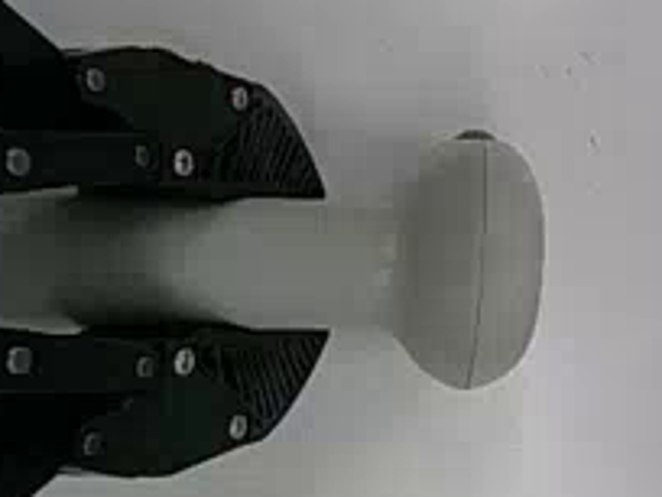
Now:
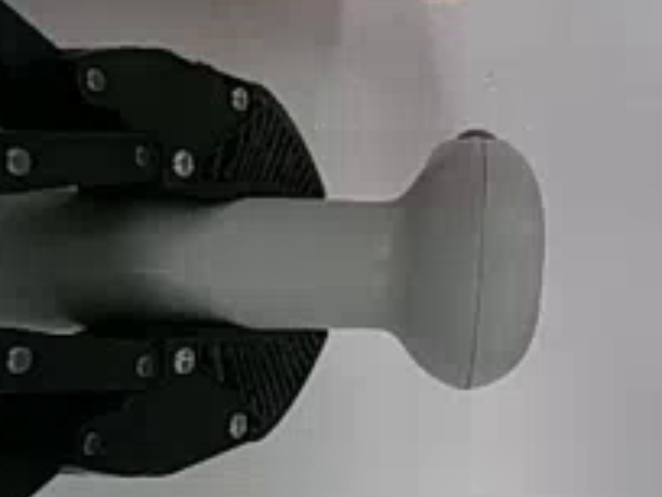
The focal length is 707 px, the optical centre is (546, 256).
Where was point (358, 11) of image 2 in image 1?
out of view
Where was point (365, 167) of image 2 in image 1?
[434, 7]
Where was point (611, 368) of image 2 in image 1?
out of view
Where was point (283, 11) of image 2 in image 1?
out of view
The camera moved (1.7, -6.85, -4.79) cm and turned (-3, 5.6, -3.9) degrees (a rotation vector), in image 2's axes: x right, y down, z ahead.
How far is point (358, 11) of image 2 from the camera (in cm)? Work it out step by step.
Match in image 1: out of view, so can't triangulate
Estimated depth ≈ 28.5 cm
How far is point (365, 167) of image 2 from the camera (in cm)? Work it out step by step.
Match in image 1: (434, 7)
Lens distortion: small
Without the rotation = (434, 7) rotated by (3, -5.6, 3.9) degrees = (378, -51)
Disparity in y = -51 − 167 = -218 px
Pixels from centre = -51 − 256 = -307 px
Depth = (focal length × move down − pixels from centre × move ahead) ÷ disparity = (707 × (-6.85) − (-307) × (-4.79)) ÷ (-218) = (-4842.95 − 1470.53) ÷ (-218) = -6313.48 ÷ (-218) = 29.0 cm
